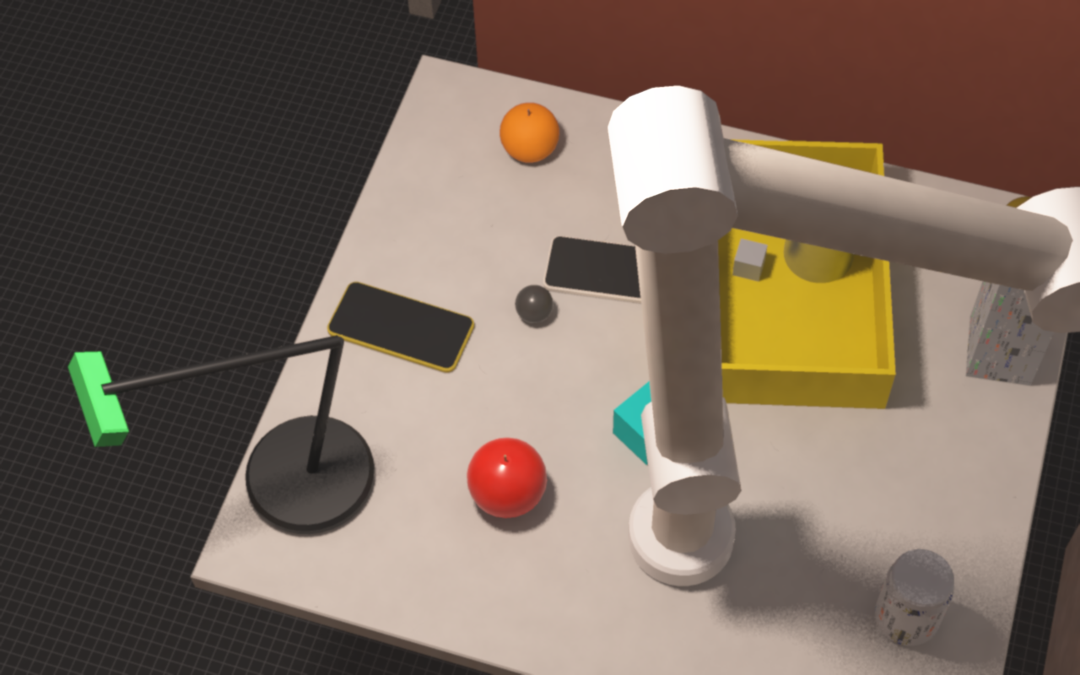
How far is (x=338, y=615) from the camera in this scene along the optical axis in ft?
5.987

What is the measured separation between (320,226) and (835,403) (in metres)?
1.395

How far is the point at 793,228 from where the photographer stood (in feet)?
4.373

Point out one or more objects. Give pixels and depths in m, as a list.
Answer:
- cube (749, 260): 1.997 m

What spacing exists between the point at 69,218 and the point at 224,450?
0.553m

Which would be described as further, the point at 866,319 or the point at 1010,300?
the point at 866,319

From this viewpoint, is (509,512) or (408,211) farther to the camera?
(408,211)

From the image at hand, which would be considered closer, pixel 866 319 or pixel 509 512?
pixel 509 512

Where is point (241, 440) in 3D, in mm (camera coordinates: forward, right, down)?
(2897, -481, 165)

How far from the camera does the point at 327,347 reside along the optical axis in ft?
5.579

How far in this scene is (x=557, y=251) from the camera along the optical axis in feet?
6.687

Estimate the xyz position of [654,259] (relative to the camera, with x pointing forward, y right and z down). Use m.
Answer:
(1.358, 0.086, -0.059)

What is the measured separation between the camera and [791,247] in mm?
1996

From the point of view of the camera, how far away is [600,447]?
191.8 centimetres

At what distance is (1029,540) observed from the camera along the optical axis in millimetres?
2780

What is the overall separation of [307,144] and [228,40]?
292mm

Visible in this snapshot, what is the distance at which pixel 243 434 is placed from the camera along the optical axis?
9.519ft

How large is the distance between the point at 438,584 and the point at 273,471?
21.5cm
